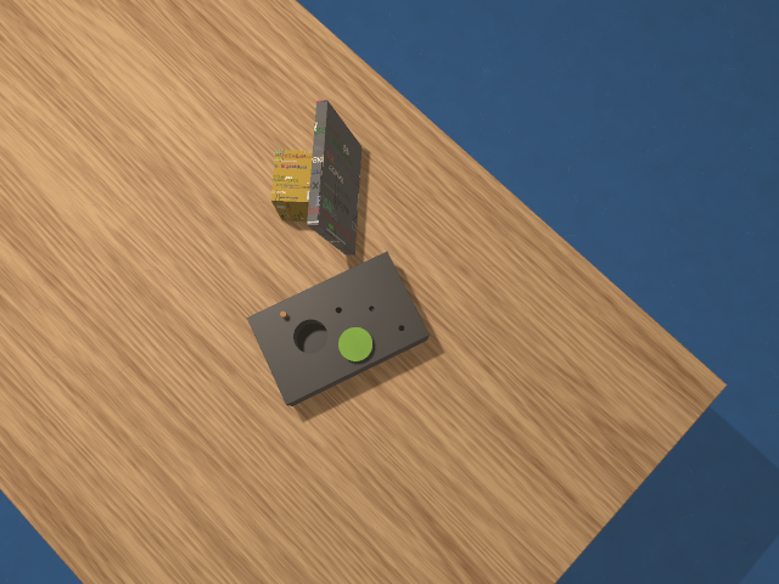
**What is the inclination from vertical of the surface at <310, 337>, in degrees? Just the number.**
90

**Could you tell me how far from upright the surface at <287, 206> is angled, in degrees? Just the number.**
1

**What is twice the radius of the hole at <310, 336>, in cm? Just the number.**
5

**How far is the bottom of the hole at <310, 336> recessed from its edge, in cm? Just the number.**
4

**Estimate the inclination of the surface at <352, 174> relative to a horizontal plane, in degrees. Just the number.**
75

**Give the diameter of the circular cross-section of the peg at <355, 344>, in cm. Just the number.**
5

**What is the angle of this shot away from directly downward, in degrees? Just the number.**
11

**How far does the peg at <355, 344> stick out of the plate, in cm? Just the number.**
1

